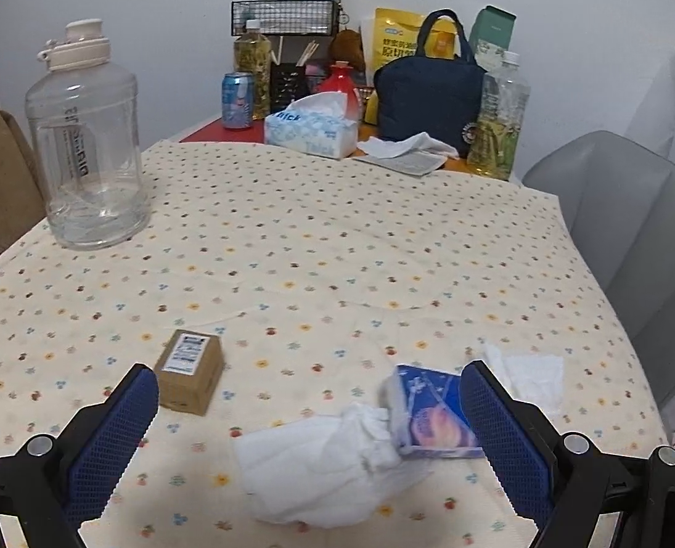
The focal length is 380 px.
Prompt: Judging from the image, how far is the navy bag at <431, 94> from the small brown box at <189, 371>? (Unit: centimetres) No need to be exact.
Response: Approximately 64 cm

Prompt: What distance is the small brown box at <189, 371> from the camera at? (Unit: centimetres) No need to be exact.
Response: Approximately 20 cm

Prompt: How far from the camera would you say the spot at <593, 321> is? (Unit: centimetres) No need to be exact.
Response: Approximately 32 cm

